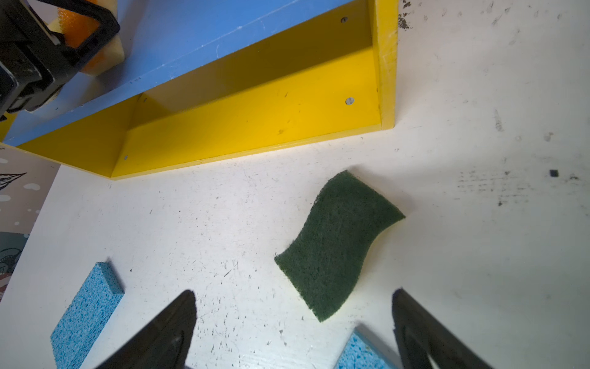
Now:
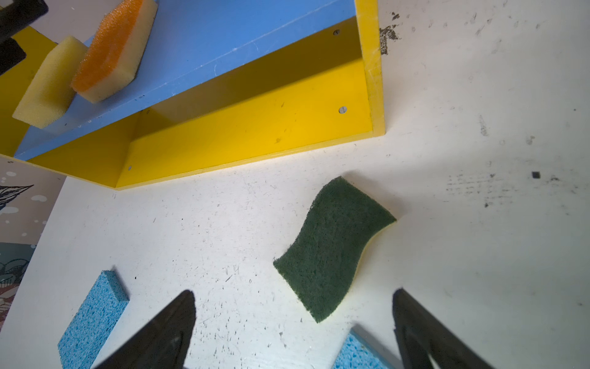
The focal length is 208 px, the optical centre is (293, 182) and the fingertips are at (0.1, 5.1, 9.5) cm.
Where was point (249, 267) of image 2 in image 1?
[249, 263]
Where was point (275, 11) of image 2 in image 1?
out of view
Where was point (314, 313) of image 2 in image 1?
[317, 312]
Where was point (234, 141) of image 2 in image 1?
[234, 131]
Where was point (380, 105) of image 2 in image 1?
[392, 95]
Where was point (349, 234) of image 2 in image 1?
[355, 231]
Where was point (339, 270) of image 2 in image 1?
[344, 267]
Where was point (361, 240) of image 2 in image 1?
[368, 237]
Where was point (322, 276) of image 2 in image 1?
[326, 273]
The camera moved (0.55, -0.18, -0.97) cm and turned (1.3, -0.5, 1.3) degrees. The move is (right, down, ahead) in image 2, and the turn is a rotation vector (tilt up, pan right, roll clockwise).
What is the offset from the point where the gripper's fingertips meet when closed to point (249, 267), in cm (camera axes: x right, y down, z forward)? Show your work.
Match in image 1: (249, 263)
Lens distortion: small
Corrected for the turn = (249, 263) rotated by (-1.3, 0.5, -1.3) degrees = (252, 269)
Shift in x = 252 - 249 = 3 px, too small to triangulate
Estimated depth ≈ 24.7 cm
Right of the camera ≈ -5.2 cm
Down from the camera ≈ 9.5 cm
Offset = (right, down, depth) - fingertips = (-5.2, 9.5, 24.7) - (0.1, 5.1, 9.5) = (-5.3, 4.4, 15.2) cm
Between the fingers? no
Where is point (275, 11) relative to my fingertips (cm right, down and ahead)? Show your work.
Match in image 1: out of view, so can't triangulate
Estimated depth ≈ 13.9 cm
Right of the camera ≈ -1.2 cm
Down from the camera ≈ -10.7 cm
Offset = (right, down, depth) - fingertips = (-1.2, -10.7, 13.9) - (0.1, 5.1, 9.5) = (-1.3, -15.8, 4.4) cm
Between the fingers? no
